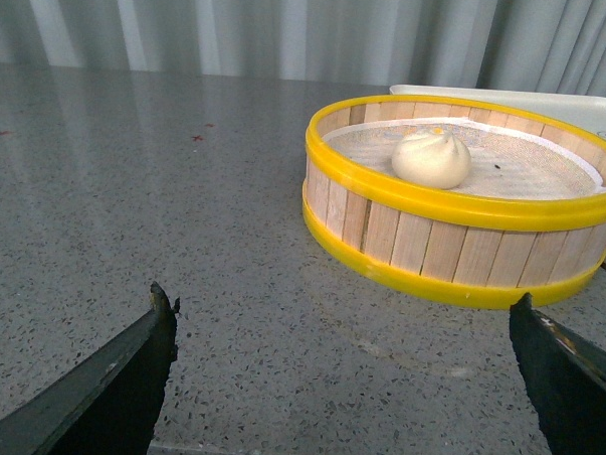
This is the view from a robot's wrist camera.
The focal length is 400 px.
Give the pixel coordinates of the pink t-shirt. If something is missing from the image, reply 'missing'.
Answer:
missing
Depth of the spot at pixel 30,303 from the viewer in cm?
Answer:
21.3
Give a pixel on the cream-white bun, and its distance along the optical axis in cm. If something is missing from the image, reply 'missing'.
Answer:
431,159, 28.1 cm
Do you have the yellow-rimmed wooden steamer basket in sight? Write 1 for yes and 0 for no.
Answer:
1
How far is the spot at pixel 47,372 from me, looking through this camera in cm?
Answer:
17.6
